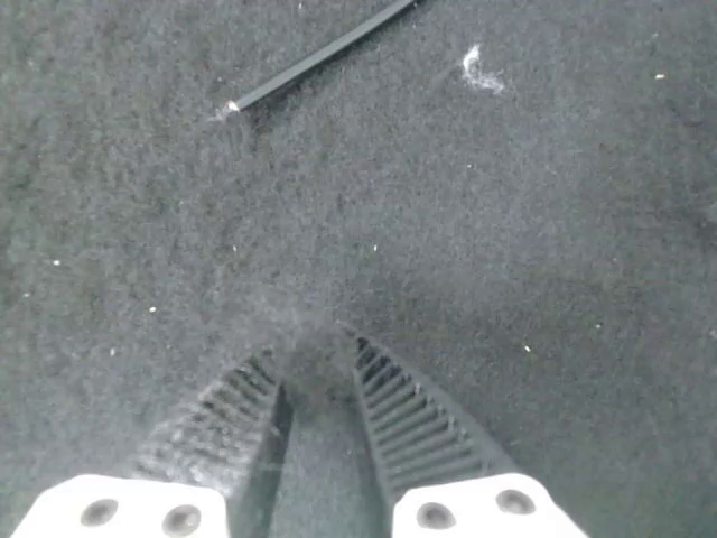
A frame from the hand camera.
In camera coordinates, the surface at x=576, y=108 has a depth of 13.4 cm.
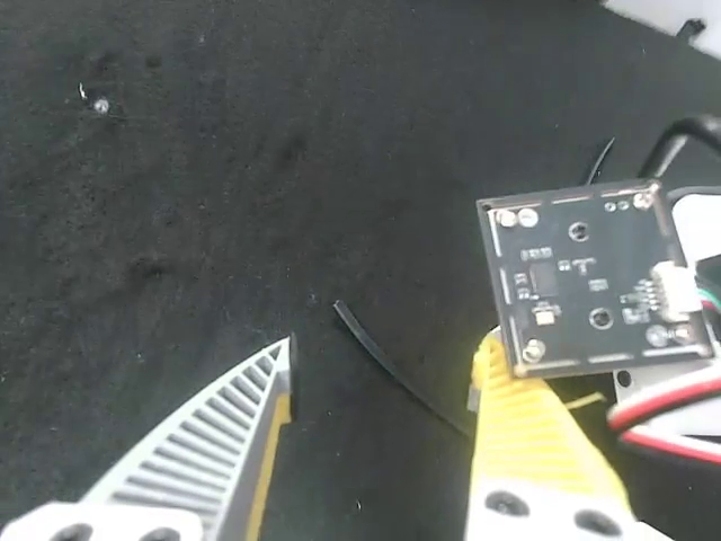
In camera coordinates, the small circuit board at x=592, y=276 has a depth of 10.7 cm.
